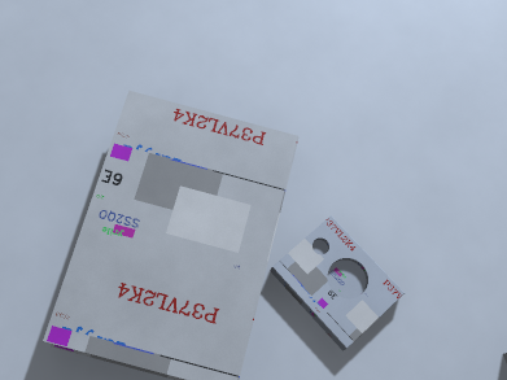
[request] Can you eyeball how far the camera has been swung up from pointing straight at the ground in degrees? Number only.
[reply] 21
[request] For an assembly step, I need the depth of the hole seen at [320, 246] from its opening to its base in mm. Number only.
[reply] 5
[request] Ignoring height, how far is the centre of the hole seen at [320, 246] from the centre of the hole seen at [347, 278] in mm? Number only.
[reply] 31
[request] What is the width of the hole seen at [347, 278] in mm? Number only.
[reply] 31
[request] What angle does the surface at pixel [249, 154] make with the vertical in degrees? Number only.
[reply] 90
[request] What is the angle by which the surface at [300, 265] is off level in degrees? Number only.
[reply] 0
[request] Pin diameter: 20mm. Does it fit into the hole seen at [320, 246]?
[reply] No
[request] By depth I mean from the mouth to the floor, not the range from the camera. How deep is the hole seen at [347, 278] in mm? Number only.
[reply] 6
